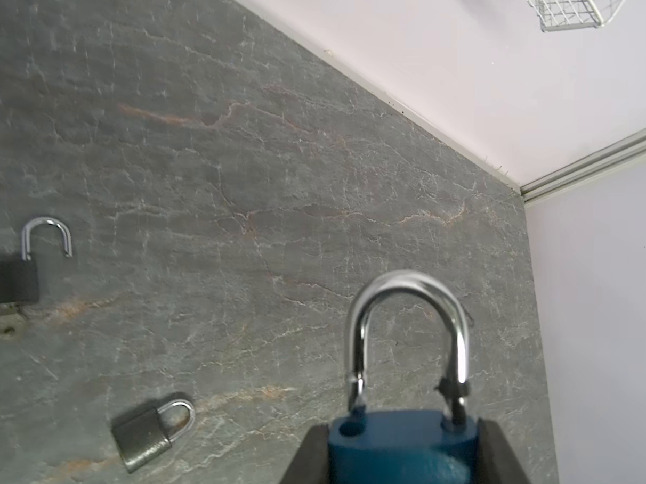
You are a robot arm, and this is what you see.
Which is the closer of the two, the point at <139, 239> or the point at <640, 35>?
point at <139, 239>
Give me the depth of the point at <282, 97>. (in inches) Leave out the unit.
18.1
depth from camera for the point at <571, 95>
(in inches) Leave out the unit.
21.3
The point at <282, 97> to the point at <139, 239>, how far (inches)? Leave out the unit.
9.0
The point at <71, 333> closer than the point at <313, 172>?
yep
If I'm looking through this camera, how far away is the point at <211, 472> (inches)? Leave out the unit.
12.4
